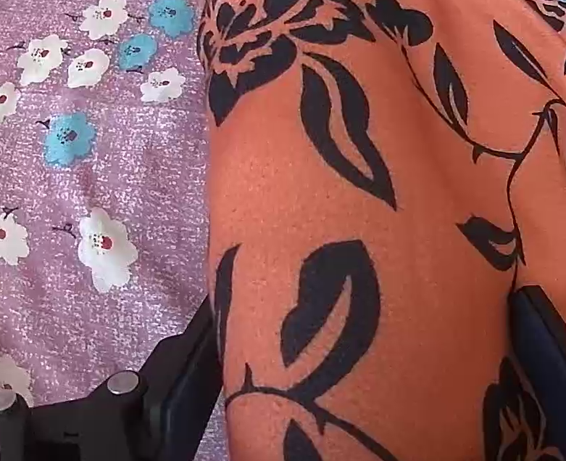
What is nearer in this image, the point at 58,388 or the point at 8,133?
the point at 58,388

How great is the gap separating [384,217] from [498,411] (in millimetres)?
48

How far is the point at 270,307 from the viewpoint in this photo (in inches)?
2.93

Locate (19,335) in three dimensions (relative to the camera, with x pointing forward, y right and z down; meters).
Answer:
(0.119, -0.083, 0.034)

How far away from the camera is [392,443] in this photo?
0.06 m

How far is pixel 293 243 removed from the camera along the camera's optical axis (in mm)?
76

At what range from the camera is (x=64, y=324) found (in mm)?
124

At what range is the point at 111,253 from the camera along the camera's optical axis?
135 mm

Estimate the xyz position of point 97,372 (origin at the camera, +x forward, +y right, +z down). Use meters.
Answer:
(0.120, -0.057, 0.043)

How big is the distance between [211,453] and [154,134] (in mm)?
106

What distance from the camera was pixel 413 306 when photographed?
0.236 feet

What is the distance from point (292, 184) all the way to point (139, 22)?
0.14 metres

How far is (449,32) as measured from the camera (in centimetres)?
12.4

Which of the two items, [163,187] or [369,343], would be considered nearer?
[369,343]

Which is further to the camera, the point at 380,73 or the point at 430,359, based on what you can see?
the point at 380,73

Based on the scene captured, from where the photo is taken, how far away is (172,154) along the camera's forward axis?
15.2cm

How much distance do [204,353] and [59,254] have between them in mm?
71

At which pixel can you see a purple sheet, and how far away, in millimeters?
(9,83), 150 millimeters
